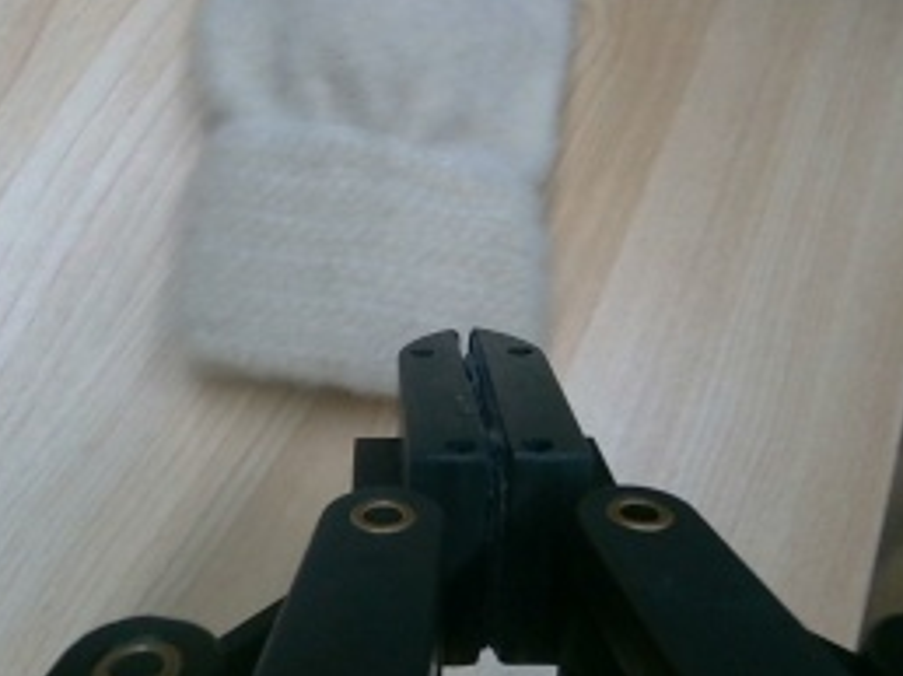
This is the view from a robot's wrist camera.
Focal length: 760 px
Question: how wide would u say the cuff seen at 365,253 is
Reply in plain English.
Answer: I'd say 7.9 centimetres.

